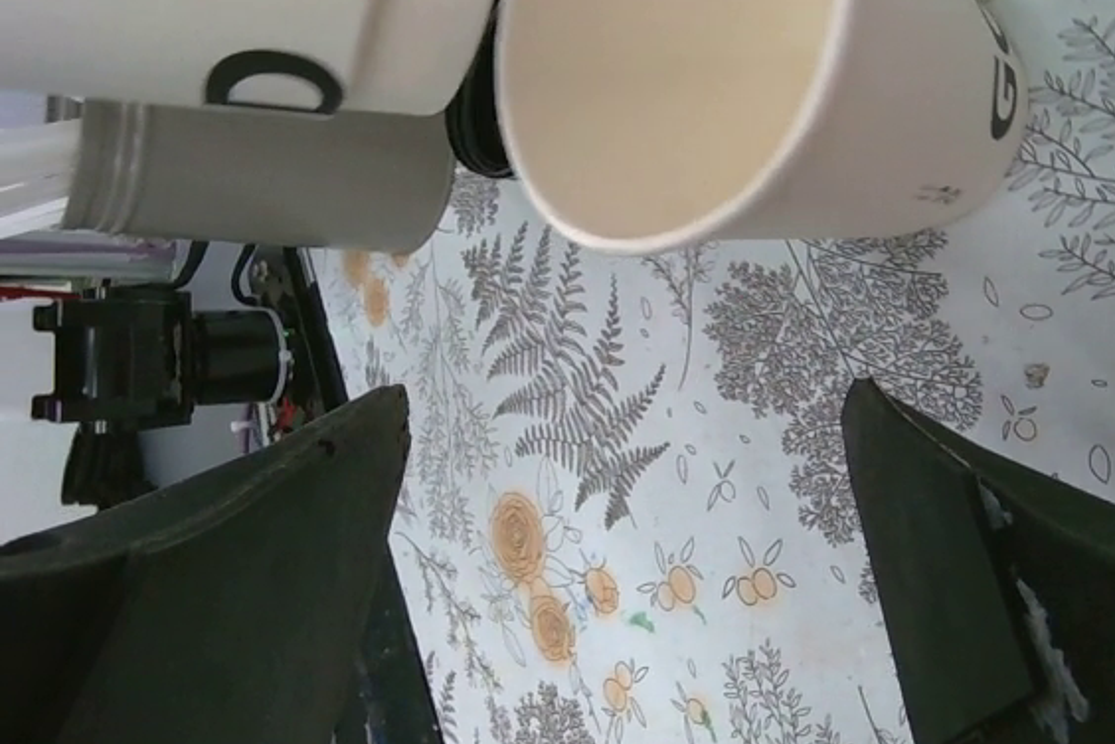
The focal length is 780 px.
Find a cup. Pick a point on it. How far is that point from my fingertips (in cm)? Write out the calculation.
Where the fingertips would meet: pixel (626, 403), depth: about 14.9 cm
Cup: pixel (348, 181), depth: about 36.0 cm
Ahead = object depth - fingertip depth = 36.0 - 14.9 = 21.1 cm
Right of the fingertips: about -13.1 cm
Down from the fingertips: about -7.6 cm
Total distance = sqrt(ahead^2 + right^2 + down^2) = sqrt(21.1^2 + (-13.1)^2 + (-7.6)^2) = 26.0 cm
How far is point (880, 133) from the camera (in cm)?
13.3
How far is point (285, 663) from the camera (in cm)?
9.7
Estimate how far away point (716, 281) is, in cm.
26.8
